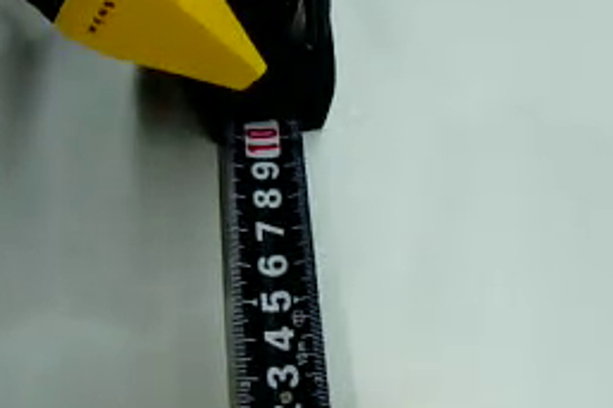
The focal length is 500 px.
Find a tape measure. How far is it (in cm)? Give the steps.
Location: (280, 397)
Opposite edges: (228, 315), (321, 312)
Size in the image = √((321 - 228)² + (315 - 312)²) = 93 px
Real size ≈ 2.3 cm
Distance = focal length · real size / size in the image = 500 · 2.3 / 93 = 12.4 cm
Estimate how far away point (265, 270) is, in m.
0.129
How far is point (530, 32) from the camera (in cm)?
17.5
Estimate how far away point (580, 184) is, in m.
0.150
